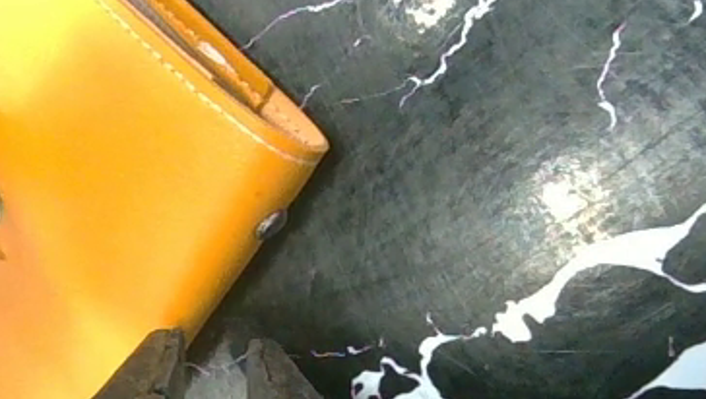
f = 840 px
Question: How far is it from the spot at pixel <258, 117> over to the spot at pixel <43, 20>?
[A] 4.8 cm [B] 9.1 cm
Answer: A

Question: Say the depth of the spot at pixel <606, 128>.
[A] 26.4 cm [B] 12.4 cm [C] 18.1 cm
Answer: B

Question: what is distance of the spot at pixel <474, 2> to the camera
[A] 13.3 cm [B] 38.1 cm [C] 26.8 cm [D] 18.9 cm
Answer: A

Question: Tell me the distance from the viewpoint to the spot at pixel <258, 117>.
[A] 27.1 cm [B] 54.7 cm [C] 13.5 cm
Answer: C

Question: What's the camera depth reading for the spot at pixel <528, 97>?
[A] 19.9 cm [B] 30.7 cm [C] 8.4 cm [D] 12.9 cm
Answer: D

